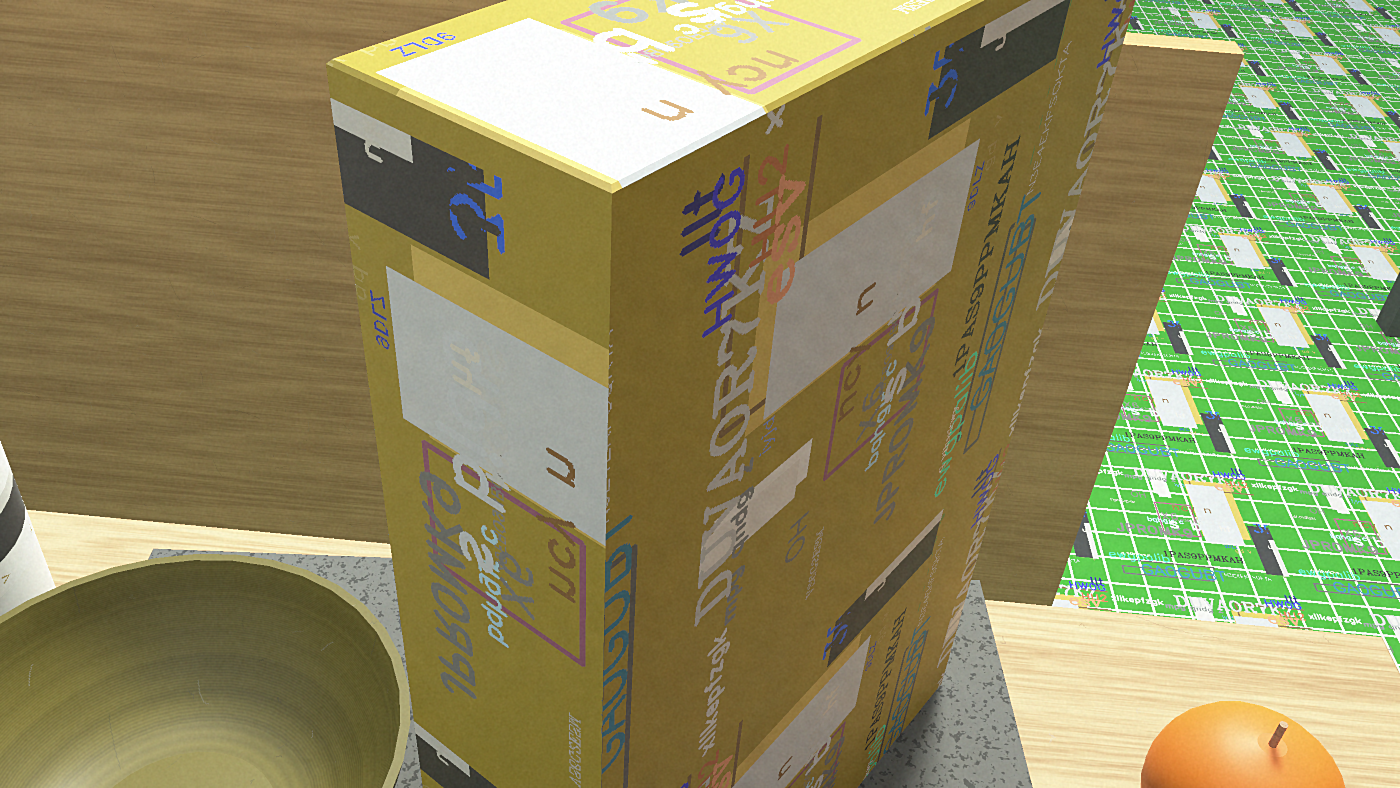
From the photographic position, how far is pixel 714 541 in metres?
0.235

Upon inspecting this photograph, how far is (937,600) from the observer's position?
399 mm

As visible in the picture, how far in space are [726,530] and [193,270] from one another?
0.732 m

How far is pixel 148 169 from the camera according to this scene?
2.670 ft

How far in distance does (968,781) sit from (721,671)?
198 millimetres

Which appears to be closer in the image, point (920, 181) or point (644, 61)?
point (644, 61)

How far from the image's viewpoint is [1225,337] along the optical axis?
7.081 ft

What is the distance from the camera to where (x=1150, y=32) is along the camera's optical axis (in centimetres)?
335.0

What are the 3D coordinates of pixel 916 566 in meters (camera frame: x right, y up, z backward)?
(0.064, -0.051, -0.360)

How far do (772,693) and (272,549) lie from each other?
0.895 ft

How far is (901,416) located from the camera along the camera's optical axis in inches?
11.47

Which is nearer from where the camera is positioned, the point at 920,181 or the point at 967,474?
the point at 920,181

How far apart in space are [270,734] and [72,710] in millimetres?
64

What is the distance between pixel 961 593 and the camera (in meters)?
0.422

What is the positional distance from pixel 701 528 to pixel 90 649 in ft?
0.931

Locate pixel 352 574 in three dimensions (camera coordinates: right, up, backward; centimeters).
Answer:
(-13.9, -7.2, -48.6)

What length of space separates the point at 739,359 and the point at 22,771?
31.5 centimetres

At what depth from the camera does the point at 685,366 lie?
7.71 inches

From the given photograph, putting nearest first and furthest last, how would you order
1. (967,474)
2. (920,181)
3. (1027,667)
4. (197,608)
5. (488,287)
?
(488,287)
(920,181)
(967,474)
(197,608)
(1027,667)

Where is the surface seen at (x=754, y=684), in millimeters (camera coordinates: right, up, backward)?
(13, -69, -289)

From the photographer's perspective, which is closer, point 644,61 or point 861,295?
point 644,61

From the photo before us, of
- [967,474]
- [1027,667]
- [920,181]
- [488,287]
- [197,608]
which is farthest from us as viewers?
[1027,667]

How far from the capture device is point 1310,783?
0.370m
